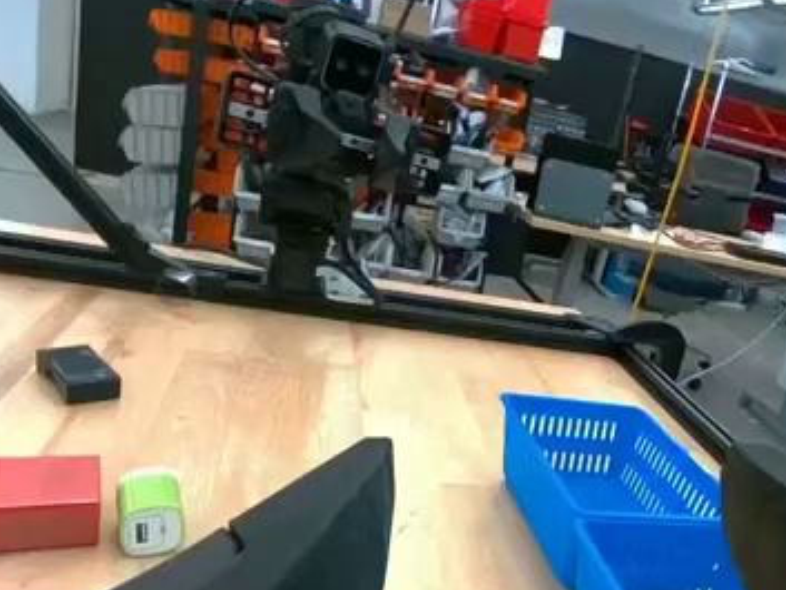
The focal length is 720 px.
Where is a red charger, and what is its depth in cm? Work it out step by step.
Pixel: (32, 495)
Edges: (29, 460), (33, 549)
Apparent span = sqrt((33 - 29)^2 + (549 - 460)^2) = 89 px
Real span: about 4.5 cm
Depth = focal length * real span / apparent span = 720 * 4.5 / 89 = 36.4 cm
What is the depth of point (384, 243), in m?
2.362
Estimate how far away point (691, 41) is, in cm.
486.3
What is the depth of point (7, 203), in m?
3.298
